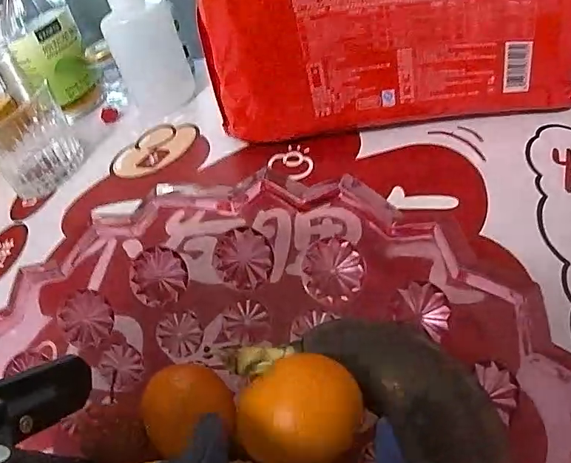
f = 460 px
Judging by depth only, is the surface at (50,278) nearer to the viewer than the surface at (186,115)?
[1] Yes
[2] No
1

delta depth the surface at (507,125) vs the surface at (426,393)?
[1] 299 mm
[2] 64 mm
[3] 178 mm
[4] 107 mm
3

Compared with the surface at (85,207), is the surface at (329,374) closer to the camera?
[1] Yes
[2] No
1

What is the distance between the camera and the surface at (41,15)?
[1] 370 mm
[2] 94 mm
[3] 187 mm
1

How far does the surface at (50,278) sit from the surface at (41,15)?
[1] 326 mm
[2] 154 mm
1

